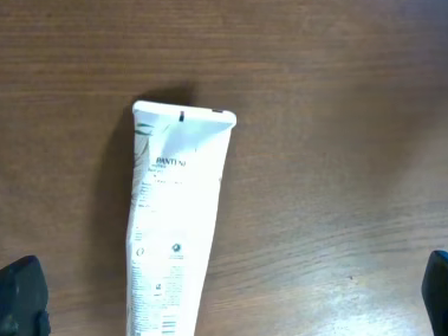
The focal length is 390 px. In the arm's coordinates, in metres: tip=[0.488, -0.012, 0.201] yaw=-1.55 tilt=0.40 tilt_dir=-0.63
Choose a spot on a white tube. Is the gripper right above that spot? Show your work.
White tube: at (182, 134)
Going straight down, the gripper lands at: (171, 153)
Offset right in the picture ≈ 0.008 m
Offset up in the picture ≈ 0.013 m
Picture right, in the arm's axes = (cos(yaw), sin(yaw)) = (cos(-1.55), sin(-1.55)) = (0.021, -1.000)
Picture up, in the arm's axes = (-sin(yaw), cos(yaw)) = (1.000, 0.021)
Move = offset right * picture right + offset up * picture up = 0.008 * (0.021, -1.000) + 0.013 * (1.000, 0.021) = (0.013, -0.008) m
Target = tip + move = (0.488, -0.012) + (0.013, -0.008) = (0.501, -0.020) m
Distance to move = sqrt(0.013^2 + (-0.008)^2) = 0.015 m
Lined up (within 0.02 m)? 0.015 < 0.02, so yes
